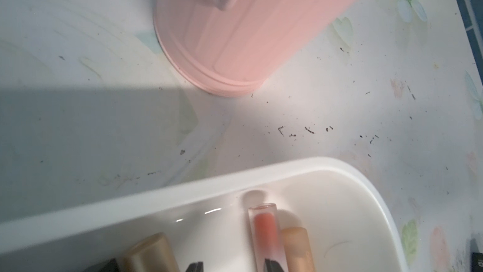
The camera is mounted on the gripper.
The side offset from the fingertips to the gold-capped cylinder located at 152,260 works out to 3.8 cm to the left.
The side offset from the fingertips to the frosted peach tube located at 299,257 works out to 4.1 cm to the right.
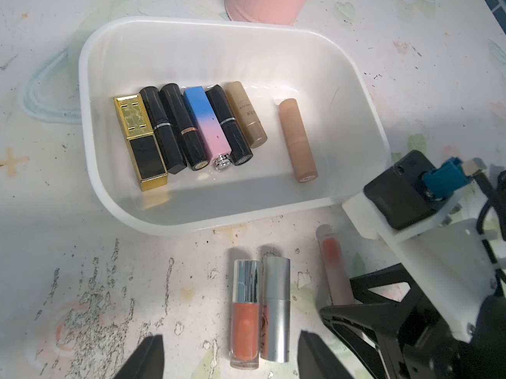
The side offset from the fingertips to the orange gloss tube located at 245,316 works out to 1.2 cm to the right.
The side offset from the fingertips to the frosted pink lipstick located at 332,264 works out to 9.6 cm to the right.
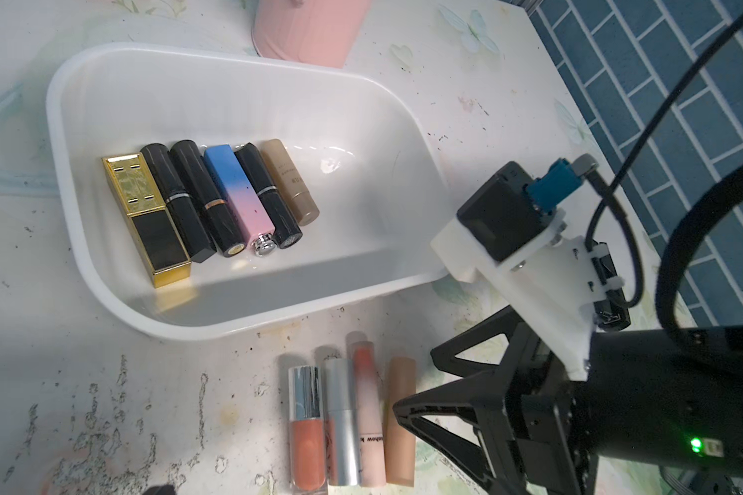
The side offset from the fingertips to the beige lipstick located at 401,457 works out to 4.8 cm to the right.
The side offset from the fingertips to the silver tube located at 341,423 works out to 0.7 cm to the right.
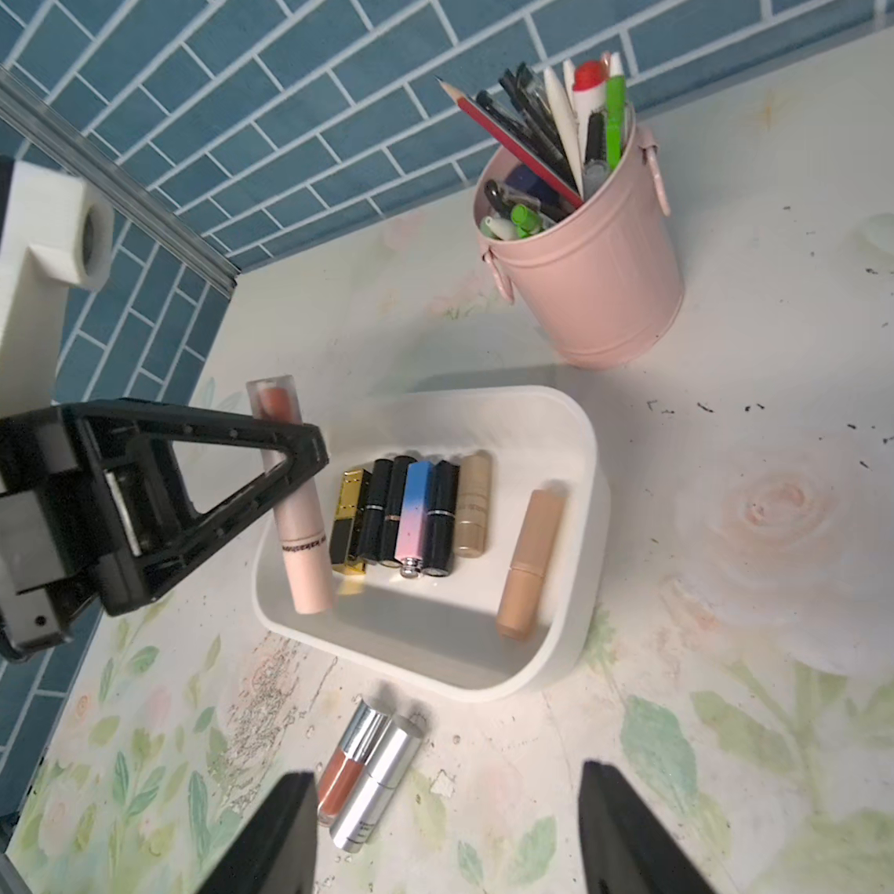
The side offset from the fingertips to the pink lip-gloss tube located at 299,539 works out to 5.8 cm to the left.
